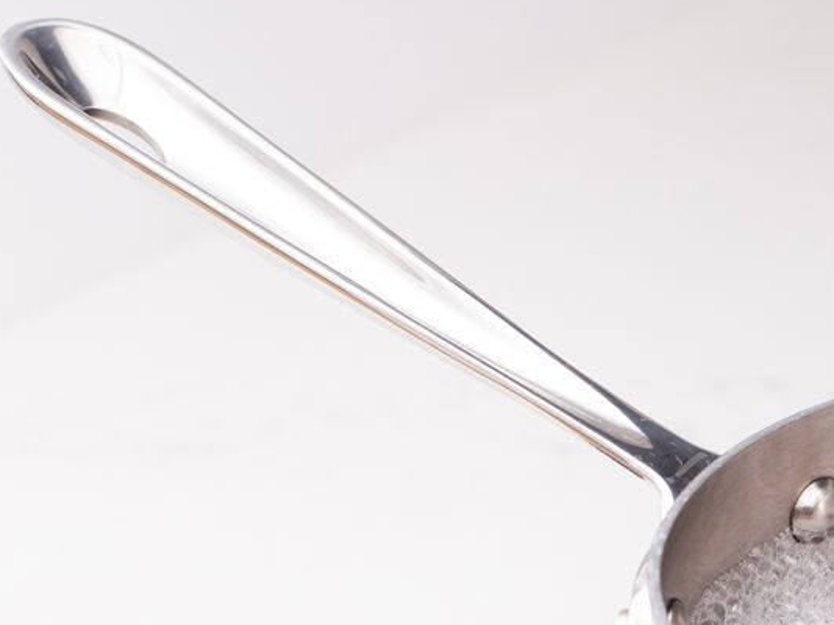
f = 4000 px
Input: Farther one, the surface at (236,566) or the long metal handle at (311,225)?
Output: The surface at (236,566)
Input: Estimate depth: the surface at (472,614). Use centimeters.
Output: 103.3 centimeters
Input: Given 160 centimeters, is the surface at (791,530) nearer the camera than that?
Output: Yes
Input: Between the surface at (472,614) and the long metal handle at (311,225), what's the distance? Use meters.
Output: 0.202 meters
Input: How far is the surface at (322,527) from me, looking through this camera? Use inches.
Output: 42.2 inches
